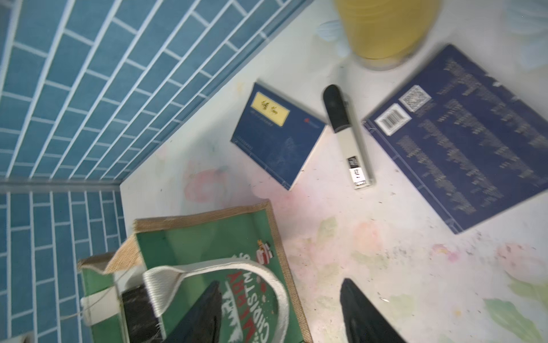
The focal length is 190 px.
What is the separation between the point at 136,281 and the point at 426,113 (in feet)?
1.594

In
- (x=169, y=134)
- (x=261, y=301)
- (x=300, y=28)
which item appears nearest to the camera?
(x=261, y=301)

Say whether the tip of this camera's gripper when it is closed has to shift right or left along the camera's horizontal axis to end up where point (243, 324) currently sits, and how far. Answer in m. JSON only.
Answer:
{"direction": "left", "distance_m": 0.038}

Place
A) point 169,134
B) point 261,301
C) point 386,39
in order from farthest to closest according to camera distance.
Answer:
1. point 169,134
2. point 261,301
3. point 386,39

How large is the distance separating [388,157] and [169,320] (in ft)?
1.059

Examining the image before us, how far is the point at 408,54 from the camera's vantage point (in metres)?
0.262

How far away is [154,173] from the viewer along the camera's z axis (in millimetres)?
615

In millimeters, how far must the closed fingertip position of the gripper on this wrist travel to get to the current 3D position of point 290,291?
293

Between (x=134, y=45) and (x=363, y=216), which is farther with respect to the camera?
(x=134, y=45)

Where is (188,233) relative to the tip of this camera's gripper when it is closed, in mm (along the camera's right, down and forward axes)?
(-107, 15, 140)

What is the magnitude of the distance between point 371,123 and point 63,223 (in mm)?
909

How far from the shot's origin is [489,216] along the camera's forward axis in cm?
22.8

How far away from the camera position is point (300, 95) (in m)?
0.362

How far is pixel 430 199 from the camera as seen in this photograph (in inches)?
10.08

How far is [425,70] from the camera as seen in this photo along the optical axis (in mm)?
262

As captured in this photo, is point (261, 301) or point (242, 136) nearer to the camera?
point (261, 301)

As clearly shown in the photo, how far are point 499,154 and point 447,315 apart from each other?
0.196m

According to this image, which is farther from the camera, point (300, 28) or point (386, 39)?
point (300, 28)

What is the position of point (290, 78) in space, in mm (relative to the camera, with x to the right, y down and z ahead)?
(30, -177, 374)

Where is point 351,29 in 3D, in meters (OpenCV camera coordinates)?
(0.090, -0.159, 0.224)

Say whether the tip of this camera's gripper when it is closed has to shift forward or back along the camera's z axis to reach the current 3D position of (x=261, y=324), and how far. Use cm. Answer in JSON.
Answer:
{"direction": "forward", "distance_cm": 15.7}

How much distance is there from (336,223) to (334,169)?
8.4cm

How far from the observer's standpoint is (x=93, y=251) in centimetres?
64.3

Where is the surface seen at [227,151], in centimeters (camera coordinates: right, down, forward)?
(-11.0, -5.4, 45.3)

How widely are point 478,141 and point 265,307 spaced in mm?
338

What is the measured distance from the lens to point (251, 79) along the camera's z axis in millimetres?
425

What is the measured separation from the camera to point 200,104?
0.511 meters
